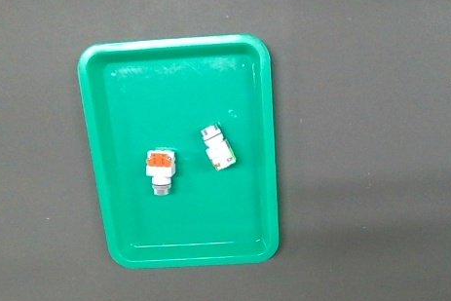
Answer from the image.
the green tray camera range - 54.6 centimeters
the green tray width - 26.1 centimeters
